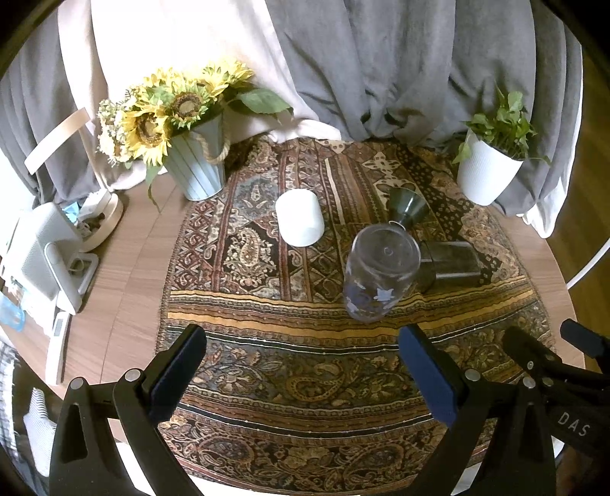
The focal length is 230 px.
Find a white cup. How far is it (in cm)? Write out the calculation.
Location: (297, 207)
Edges: (294, 189), (305, 246)
Apparent span = √((305 − 294)² + (246 − 189)²) = 58 px
Real span ≈ 8.5 cm
Depth = focal length × real span ÷ apparent span = 230 × 8.5 ÷ 58 = 33.7 cm
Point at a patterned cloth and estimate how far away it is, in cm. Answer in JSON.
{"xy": [301, 398], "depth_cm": 23.5}
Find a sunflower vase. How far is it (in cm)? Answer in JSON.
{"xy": [198, 178], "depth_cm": 39.2}
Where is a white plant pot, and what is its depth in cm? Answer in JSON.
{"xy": [483, 174], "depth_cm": 35.2}
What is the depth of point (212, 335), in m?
0.28
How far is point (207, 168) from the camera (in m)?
0.39
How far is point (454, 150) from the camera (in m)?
0.45
